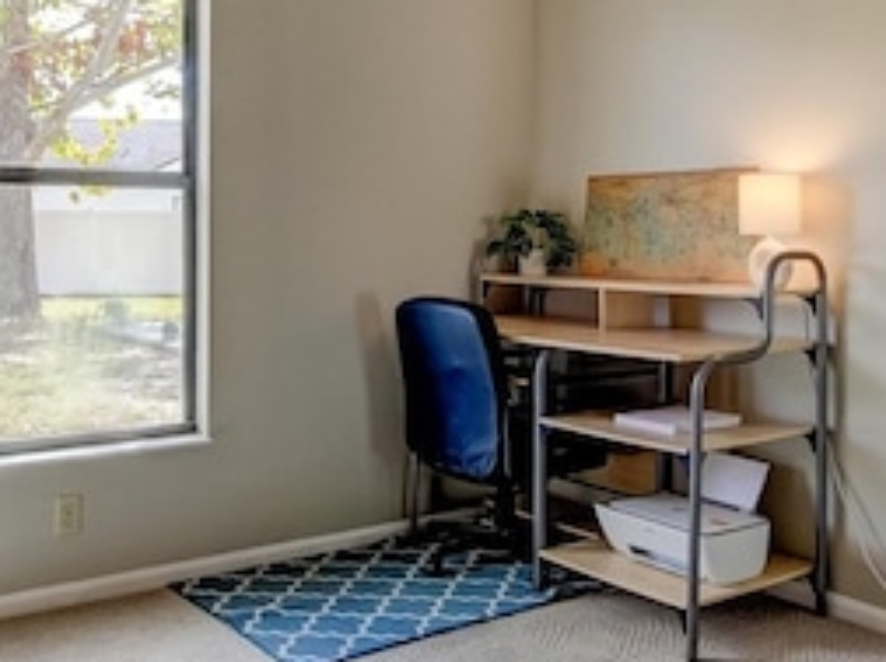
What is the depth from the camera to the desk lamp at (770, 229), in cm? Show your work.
Edges: (757, 170), (757, 288)
Physical size across the view ≈ 35.8 cm
Size in the image = 288 − 170 = 118 px
Focal length ≈ 1040 px
Distance = focal length × physical size ÷ size in the image = 1040 × 35.8 ÷ 118 = 315.5 cm
